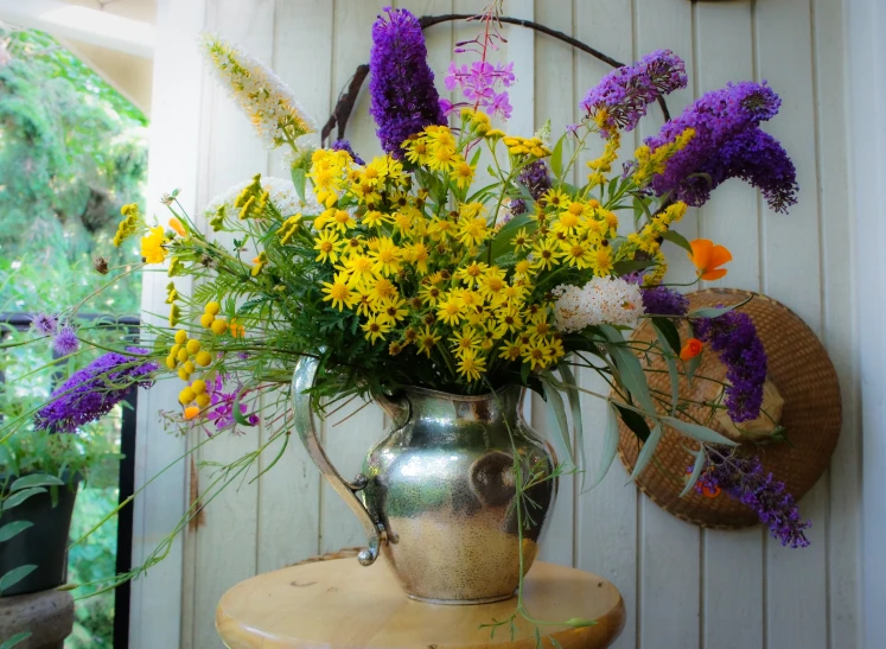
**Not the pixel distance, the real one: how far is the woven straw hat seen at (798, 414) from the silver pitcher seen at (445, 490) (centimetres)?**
69.9 centimetres

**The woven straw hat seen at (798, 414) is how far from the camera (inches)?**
62.4 inches

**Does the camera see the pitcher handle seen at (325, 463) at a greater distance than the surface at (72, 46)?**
No

